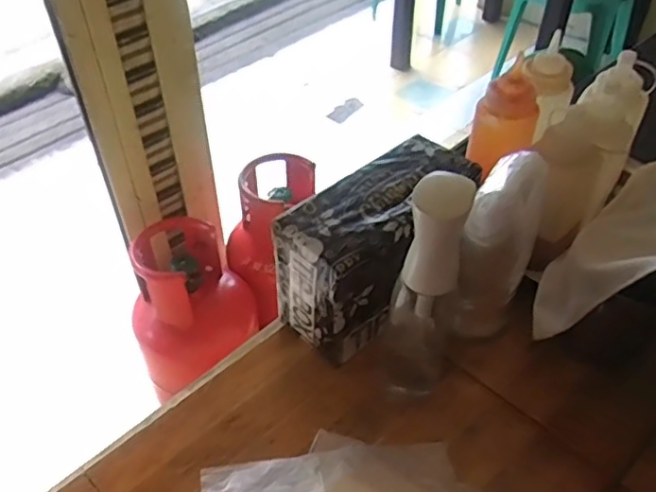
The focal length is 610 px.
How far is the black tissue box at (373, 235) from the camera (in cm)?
71.4
